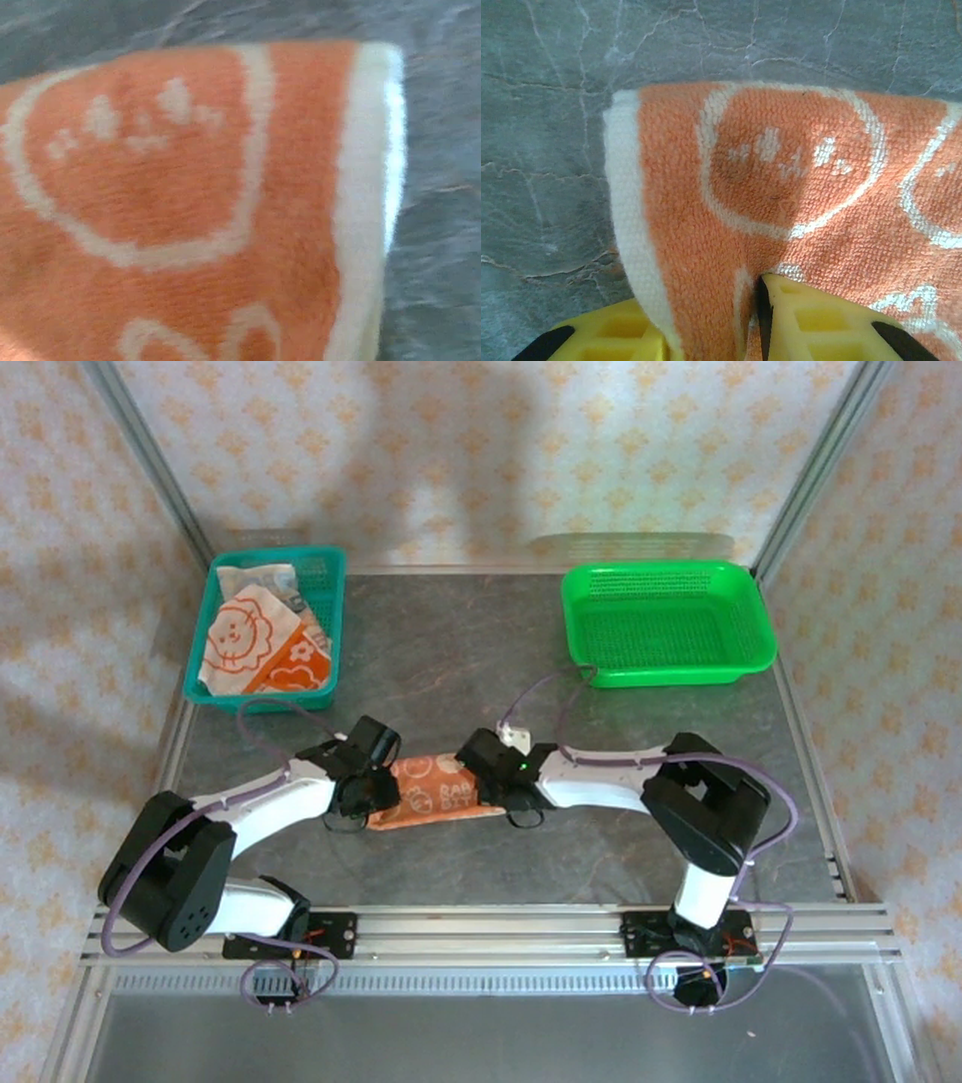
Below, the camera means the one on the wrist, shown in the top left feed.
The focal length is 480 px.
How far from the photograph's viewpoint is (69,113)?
105mm

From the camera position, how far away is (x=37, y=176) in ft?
0.347

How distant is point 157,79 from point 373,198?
0.049 m

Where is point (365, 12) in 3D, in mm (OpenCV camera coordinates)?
(24, -31, 90)

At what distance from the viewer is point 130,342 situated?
100 millimetres

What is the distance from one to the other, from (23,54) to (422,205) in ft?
0.301

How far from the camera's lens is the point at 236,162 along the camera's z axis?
0.094m

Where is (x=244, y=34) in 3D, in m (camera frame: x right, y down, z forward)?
(0.001, -0.029, 0.098)

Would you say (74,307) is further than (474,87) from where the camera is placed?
Yes

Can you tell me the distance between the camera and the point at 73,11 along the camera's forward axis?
0.362 ft

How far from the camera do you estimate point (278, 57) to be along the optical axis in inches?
3.65

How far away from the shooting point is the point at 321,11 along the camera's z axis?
93mm

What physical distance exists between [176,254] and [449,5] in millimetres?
70

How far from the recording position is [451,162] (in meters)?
0.084

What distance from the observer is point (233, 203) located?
0.094 metres

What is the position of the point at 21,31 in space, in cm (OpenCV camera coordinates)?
(-4.8, -3.3, 11.5)

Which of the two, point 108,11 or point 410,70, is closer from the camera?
point 410,70

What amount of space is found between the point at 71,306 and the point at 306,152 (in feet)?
0.198

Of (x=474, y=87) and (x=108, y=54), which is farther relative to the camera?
(x=108, y=54)

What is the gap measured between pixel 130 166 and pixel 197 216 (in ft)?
0.056
